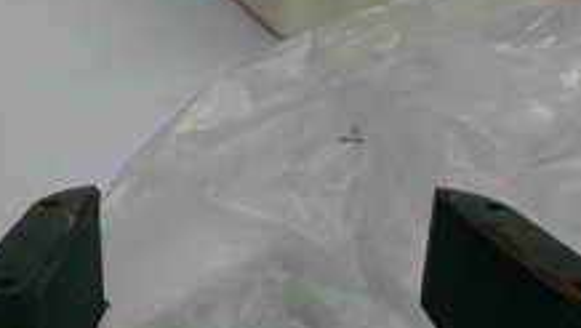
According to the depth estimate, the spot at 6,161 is 15.1 centimeters from the camera.
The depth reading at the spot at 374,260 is 14.1 centimeters.
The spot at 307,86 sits 18.3 centimeters from the camera.
